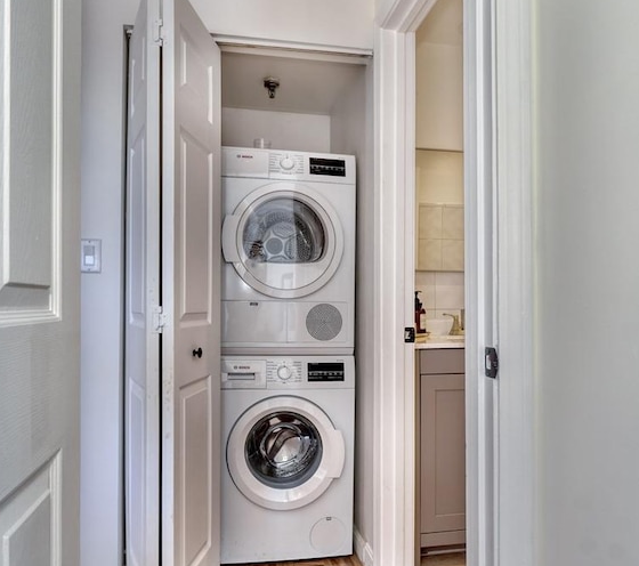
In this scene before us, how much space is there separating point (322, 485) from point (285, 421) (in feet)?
1.03

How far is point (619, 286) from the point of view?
0.69 m

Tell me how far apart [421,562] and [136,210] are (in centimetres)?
184

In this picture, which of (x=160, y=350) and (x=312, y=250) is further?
(x=312, y=250)

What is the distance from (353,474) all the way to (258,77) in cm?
194

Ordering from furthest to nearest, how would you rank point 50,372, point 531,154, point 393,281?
point 393,281 → point 531,154 → point 50,372

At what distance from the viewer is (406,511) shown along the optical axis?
182 cm

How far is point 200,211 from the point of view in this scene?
1.73 meters

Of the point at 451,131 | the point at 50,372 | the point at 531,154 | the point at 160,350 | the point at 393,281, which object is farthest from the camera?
the point at 451,131

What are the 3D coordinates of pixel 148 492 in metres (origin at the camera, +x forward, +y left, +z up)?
(1.49, 0.54, -0.66)

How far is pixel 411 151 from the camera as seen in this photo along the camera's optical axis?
188 centimetres

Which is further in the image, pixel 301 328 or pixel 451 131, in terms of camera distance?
pixel 451 131

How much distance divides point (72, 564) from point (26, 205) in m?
0.56

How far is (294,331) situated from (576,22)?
158 cm

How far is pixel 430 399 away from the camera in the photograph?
1.93 m

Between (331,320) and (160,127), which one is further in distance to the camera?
(331,320)

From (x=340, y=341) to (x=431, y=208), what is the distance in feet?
3.25

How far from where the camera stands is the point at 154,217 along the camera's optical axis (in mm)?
1508

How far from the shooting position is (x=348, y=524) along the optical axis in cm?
207

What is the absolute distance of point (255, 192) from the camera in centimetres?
209

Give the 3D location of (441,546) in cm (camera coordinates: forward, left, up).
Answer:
(200, -53, -114)

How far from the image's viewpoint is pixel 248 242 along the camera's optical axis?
2110 mm

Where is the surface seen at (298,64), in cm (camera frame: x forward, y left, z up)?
(219, 9, 99)
